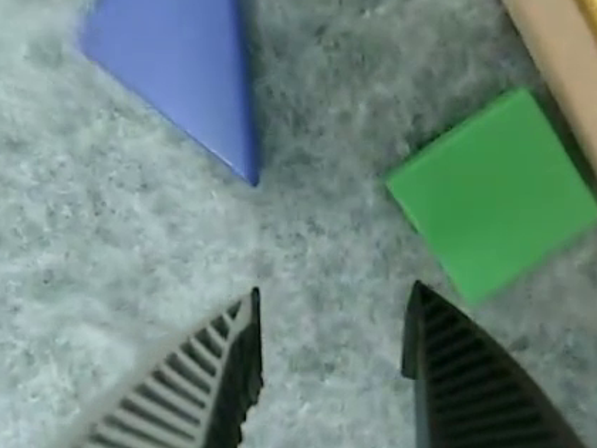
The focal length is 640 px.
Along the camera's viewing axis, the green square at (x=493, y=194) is 5.4 in out.
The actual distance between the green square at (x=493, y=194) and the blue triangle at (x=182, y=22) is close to 2.9 in.
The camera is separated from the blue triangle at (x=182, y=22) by 5.2 in.
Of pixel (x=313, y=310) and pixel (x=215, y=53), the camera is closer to pixel (x=215, y=53).
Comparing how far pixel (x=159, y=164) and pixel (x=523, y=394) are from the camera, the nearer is pixel (x=523, y=394).
